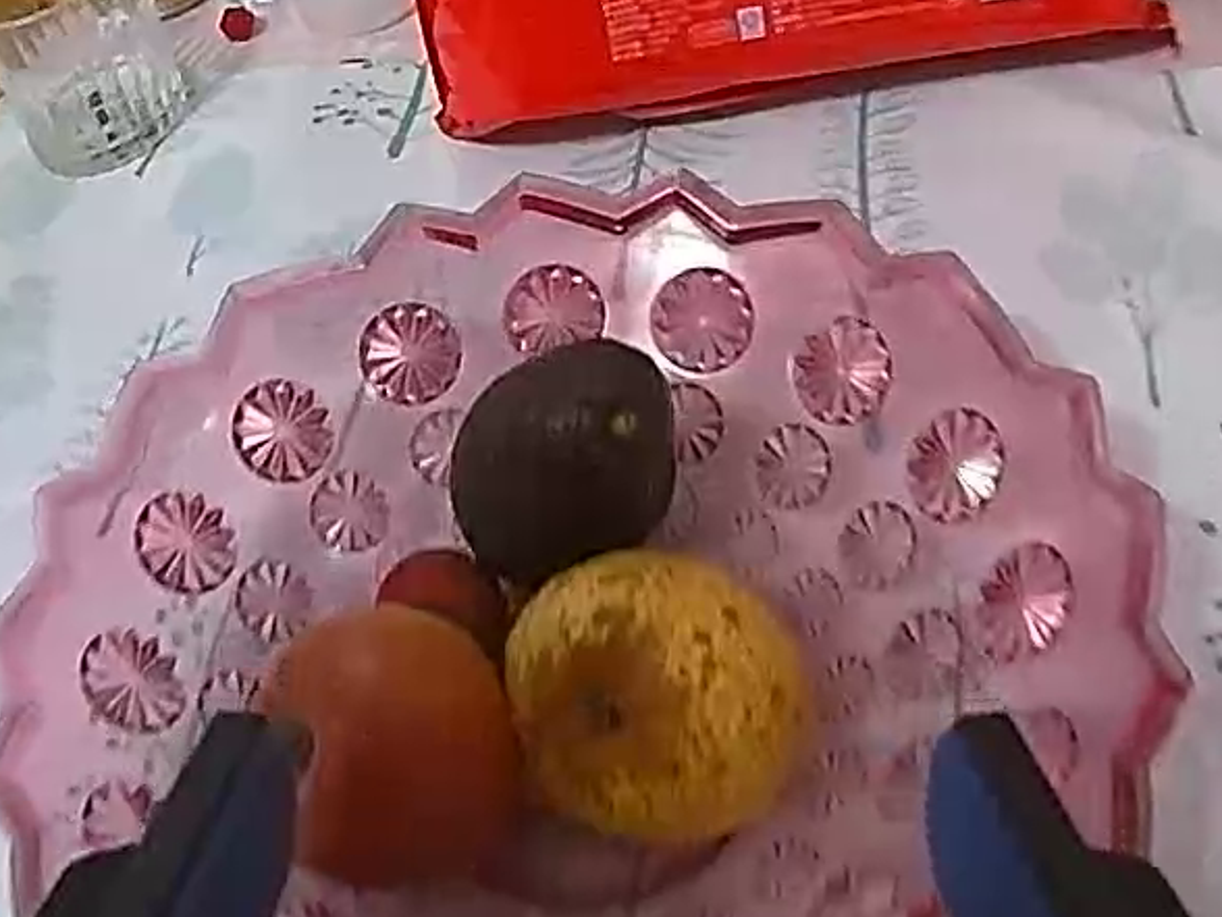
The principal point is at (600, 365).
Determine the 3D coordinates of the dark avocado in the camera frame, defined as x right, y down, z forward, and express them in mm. [-10, 11, 292]
